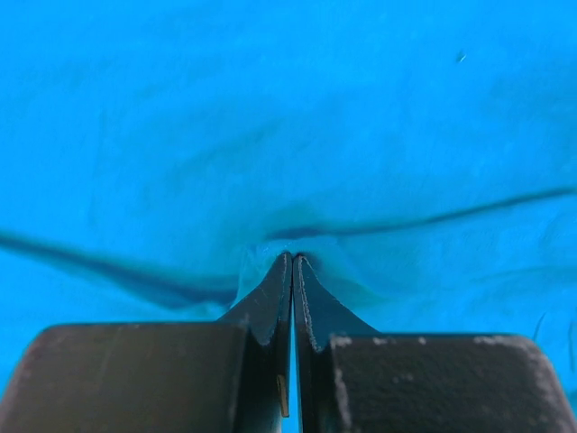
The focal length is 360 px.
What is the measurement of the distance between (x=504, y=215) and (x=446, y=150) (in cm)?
4.5

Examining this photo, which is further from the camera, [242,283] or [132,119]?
[242,283]

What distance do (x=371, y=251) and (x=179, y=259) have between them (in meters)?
0.10

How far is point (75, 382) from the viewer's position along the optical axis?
0.03 metres

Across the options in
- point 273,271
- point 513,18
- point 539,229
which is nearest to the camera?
point 273,271

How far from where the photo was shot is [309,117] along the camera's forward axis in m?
0.17

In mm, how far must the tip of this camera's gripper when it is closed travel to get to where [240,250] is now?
45

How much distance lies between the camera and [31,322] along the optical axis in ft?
0.65

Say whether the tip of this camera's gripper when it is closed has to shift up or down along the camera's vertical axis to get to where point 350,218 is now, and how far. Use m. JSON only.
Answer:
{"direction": "up", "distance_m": 0.020}

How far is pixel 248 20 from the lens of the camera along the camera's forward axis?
0.16 m

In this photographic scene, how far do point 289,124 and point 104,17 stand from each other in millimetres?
96

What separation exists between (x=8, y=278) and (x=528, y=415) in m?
0.24

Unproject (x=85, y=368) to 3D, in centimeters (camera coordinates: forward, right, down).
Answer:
(3.1, -1.9, 1.3)

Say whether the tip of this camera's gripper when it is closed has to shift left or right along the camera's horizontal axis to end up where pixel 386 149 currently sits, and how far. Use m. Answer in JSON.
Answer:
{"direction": "right", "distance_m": 0.045}

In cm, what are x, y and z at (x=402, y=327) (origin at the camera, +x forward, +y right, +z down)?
(19.5, 5.9, 5.8)

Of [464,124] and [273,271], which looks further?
[464,124]

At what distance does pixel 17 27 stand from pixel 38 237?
0.328ft

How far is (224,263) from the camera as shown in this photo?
18.7 centimetres

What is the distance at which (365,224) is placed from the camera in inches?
7.10

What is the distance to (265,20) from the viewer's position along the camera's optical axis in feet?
0.51

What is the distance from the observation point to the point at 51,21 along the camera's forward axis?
0.16 m

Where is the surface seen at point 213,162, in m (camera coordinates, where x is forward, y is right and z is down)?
(0.173, -0.040, -0.029)

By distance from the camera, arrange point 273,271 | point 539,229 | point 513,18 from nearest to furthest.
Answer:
point 273,271
point 513,18
point 539,229

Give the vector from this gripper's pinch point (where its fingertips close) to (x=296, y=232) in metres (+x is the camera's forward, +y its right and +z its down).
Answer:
(0.033, 0.002, -0.013)

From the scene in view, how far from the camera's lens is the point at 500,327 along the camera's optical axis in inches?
7.62

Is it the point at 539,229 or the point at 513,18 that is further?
the point at 539,229

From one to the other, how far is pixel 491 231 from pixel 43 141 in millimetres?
228
